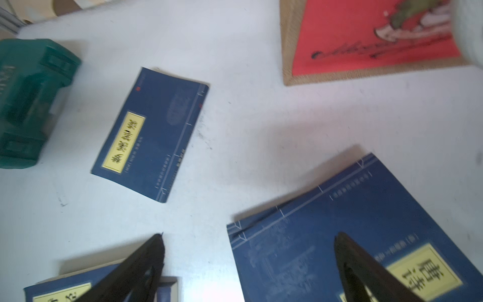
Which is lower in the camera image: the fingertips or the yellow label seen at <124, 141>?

the fingertips

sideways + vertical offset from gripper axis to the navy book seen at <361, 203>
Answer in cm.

right by 11.8 centimeters / down by 3.8 centimeters

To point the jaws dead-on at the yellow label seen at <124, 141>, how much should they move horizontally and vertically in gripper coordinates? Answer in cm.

left by 20.8 centimeters / down by 3.1 centimeters

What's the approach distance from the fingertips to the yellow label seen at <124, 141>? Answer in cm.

~19.8 centimeters

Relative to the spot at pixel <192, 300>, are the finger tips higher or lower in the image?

higher

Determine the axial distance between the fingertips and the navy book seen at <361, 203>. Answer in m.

~0.070 meters

